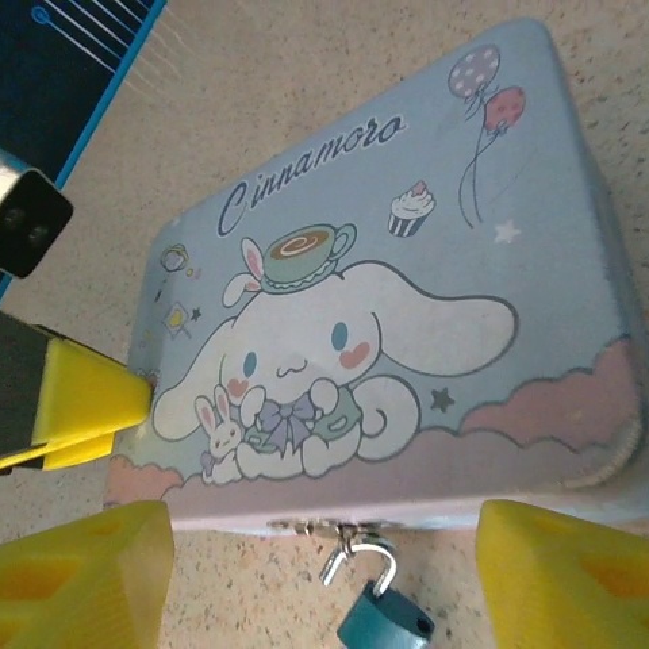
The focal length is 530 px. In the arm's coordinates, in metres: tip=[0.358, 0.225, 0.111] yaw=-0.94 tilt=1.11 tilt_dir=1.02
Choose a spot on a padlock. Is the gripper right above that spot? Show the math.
Padlock: at (384, 621)
Going straight down, the gripper lands at: (401, 543)
Error right in the image ≈ -0.038 m
Error up in the image ≈ -0.013 m
Image right, in the arm's axes = (cos(yaw), sin(yaw)) = (cos(-0.94), sin(-0.94)) = (0.590, -0.808)
Image up, in the arm's axes = (-sin(yaw), cos(yaw)) = (0.808, 0.590)
Move = error right × image right + error up × image up = -0.038 × (0.590, -0.808) + (-0.013) × (0.808, 0.590) = (-0.033, 0.023) m
New position = tip + move = (0.358, 0.225) + (-0.033, 0.023) = (0.325, 0.248) m
Length of the move = √((-0.033)² + 0.023²) = 0.040 m
Lined up (within 0.02 m)? 0.040 ≥ 0.02, so no
